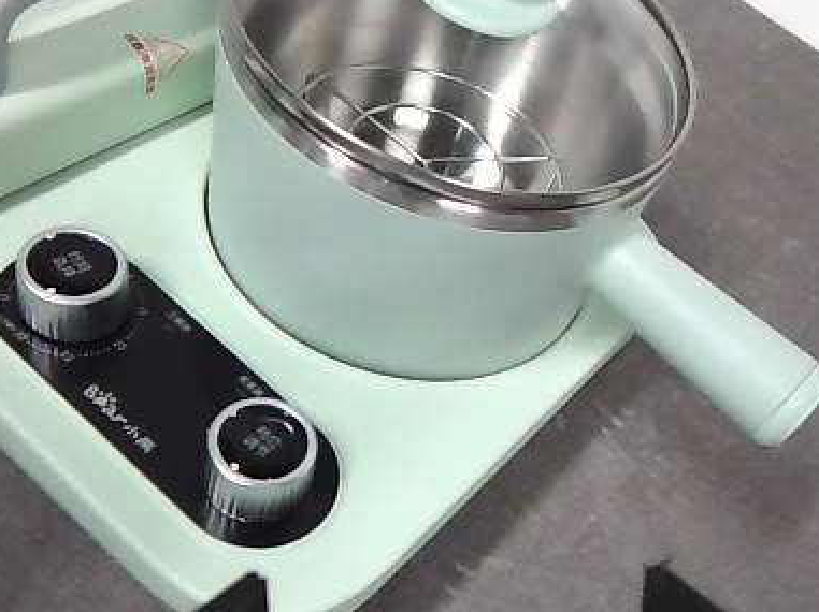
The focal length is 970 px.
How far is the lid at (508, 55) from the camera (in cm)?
32.6
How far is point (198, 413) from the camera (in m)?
0.31
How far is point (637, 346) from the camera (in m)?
0.46
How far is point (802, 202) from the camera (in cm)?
55.5
